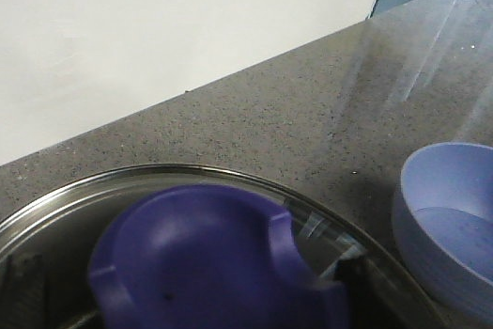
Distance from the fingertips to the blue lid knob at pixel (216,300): 0.007 m.
